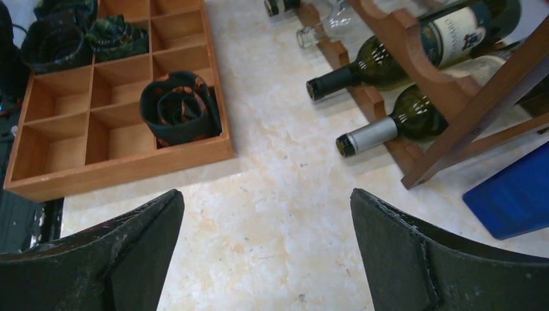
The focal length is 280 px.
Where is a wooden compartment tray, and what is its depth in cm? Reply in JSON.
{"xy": [86, 148], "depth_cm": 33.5}
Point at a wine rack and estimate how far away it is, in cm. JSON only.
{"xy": [471, 105], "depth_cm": 21.3}
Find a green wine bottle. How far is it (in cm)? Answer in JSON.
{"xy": [469, 23], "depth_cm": 35.3}
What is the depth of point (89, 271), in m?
0.072
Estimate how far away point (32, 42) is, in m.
0.404
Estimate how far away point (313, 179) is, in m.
0.353
